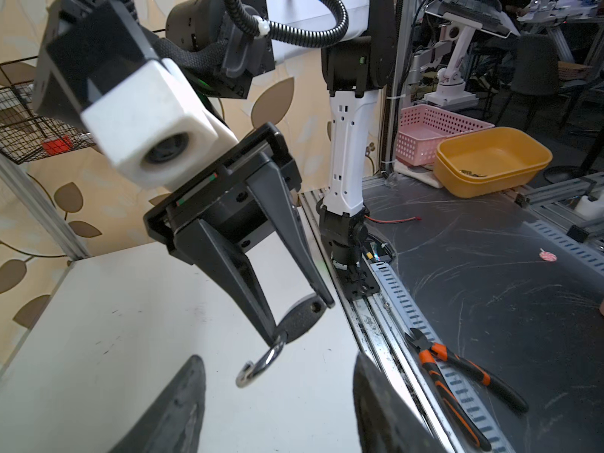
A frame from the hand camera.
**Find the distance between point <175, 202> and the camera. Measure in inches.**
About 5.8 in.

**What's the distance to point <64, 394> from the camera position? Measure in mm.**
About 425 mm.

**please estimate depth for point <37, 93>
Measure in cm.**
About 8.4 cm.

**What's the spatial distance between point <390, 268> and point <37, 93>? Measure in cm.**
About 57.3 cm.

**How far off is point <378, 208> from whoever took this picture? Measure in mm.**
About 726 mm.

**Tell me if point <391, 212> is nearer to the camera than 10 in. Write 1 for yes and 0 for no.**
0

